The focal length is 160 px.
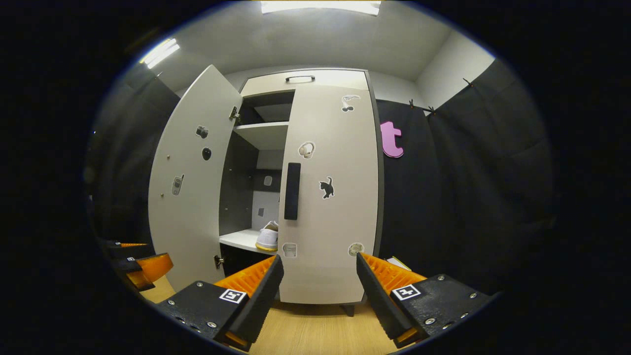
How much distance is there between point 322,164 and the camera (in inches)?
16.08

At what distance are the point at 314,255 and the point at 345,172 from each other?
259 mm

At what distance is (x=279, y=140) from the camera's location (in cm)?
65.3

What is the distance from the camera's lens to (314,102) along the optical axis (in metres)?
0.452

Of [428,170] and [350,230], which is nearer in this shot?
[350,230]

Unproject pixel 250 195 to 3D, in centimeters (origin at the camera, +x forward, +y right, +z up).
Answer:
(72.0, -32.2, -8.1)

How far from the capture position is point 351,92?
0.457 m

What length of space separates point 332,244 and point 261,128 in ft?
1.631

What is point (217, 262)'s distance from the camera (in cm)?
40.0

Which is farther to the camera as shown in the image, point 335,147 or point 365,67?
point 365,67

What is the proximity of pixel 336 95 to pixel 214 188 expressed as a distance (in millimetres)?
536

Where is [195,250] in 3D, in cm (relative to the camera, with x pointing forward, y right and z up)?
(31.4, -35.0, -22.7)

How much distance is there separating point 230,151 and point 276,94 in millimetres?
306

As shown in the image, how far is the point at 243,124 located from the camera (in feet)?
1.860

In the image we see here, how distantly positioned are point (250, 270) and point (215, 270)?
0.480 m

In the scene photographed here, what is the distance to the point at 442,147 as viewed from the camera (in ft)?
2.594

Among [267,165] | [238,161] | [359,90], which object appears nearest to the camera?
[359,90]

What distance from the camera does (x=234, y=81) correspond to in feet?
5.078

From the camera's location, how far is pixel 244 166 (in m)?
0.649

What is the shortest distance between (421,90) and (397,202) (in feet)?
6.266

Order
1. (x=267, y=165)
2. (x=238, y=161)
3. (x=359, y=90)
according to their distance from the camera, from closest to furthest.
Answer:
(x=359, y=90)
(x=238, y=161)
(x=267, y=165)

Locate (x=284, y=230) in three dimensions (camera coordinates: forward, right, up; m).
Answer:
(0.383, -0.081, -0.143)

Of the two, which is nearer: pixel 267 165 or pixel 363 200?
pixel 363 200
